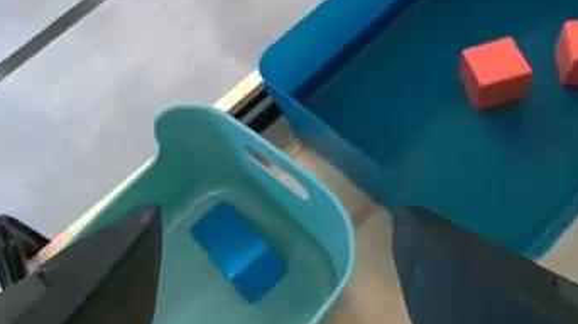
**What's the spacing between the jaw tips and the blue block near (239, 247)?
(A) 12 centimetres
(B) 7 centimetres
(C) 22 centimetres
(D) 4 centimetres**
C

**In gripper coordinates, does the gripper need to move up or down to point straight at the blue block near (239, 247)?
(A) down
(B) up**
A

